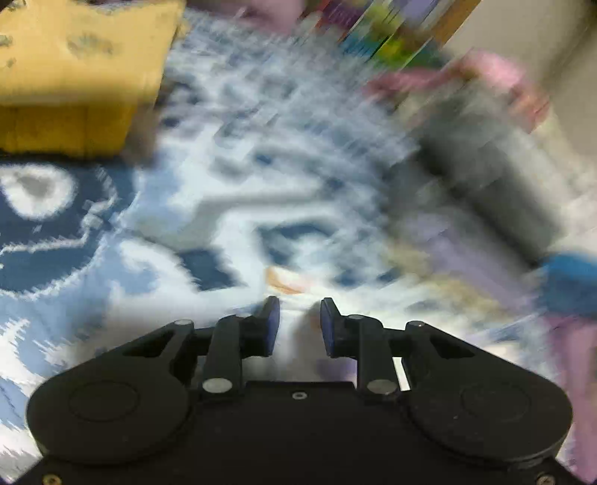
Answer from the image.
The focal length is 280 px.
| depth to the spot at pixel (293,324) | 6.3 inches |
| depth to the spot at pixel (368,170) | 14.7 inches |
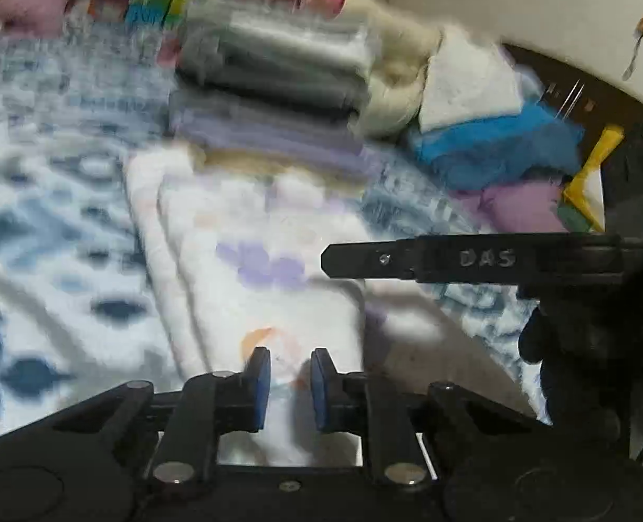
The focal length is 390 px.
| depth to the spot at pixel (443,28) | 36.0 inches |
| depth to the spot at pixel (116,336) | 6.8 inches |
